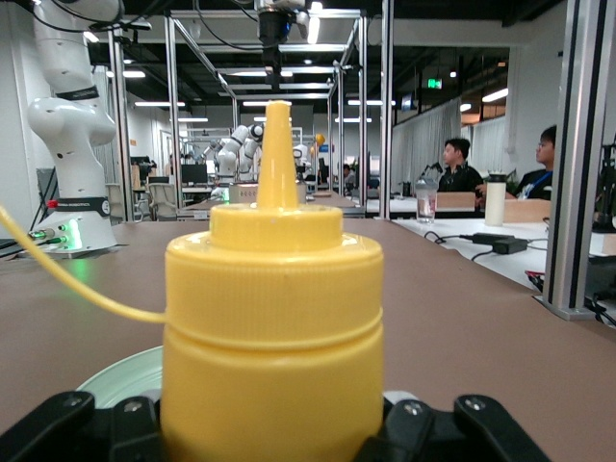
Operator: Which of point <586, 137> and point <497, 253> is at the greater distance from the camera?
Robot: point <497, 253>
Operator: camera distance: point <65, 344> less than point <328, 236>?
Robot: no
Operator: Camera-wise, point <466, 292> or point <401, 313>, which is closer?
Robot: point <401, 313>
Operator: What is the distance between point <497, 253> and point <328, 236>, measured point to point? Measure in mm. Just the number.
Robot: 999
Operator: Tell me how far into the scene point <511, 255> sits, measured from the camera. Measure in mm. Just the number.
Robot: 945
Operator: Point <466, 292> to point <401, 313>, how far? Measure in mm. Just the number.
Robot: 166
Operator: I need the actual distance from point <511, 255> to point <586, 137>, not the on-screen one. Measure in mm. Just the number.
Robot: 505
